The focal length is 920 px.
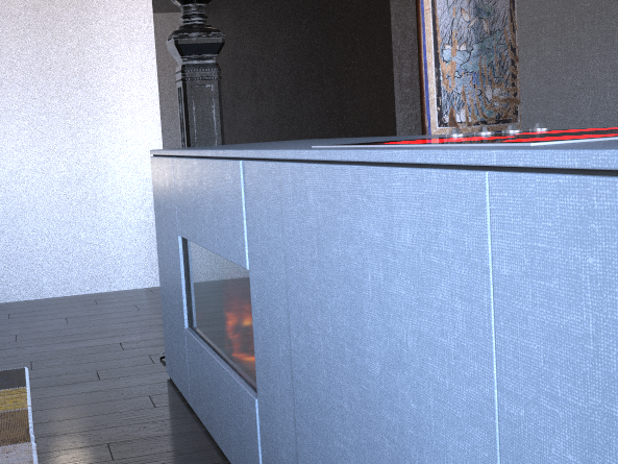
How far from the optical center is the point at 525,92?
5204 millimetres

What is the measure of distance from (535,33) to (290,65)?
3207 millimetres

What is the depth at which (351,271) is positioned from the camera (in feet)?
4.69

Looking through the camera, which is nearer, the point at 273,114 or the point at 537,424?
the point at 537,424

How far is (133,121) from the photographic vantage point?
213 inches

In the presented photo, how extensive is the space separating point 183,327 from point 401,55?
3406 millimetres

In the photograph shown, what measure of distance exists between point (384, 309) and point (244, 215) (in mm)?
801

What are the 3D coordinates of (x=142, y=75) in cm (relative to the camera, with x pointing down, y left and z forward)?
(-92, 98, 539)

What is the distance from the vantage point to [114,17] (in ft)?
17.4

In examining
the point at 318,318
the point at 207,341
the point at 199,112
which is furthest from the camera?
the point at 199,112

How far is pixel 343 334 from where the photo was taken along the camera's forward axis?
4.90 feet

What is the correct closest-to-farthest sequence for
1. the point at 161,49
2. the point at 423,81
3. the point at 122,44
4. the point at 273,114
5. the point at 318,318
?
the point at 318,318 → the point at 122,44 → the point at 423,81 → the point at 273,114 → the point at 161,49

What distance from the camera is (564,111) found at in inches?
192

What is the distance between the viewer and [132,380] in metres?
3.39

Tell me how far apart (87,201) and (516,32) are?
296cm

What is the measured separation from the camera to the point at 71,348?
397cm

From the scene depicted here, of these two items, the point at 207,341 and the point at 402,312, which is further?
the point at 207,341

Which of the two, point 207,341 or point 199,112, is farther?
point 199,112

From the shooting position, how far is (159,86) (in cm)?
1124

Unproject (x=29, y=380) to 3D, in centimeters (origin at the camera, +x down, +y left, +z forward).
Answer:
(56, 106, 347)

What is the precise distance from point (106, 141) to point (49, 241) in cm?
67

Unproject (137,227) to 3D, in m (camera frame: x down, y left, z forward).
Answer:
(-0.02, 1.02, 5.46)

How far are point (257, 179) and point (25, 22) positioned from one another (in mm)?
3724
